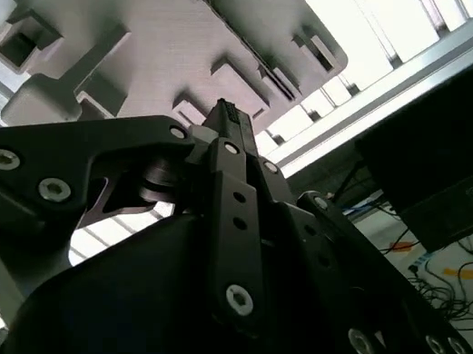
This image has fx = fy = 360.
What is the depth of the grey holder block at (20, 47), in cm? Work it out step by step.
Actual size ≈ 4.6 cm
Opposite edges: (6, 65), (44, 20)
Size in pixels = √((44 - 6)² + (65 - 20)²) = 59 px
Distance from the camera = focal length × actual size / size in pixels = 360 × 4.6 / 59 = 28.1 cm
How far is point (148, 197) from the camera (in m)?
0.11
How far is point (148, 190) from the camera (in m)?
0.11
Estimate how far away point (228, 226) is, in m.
0.08
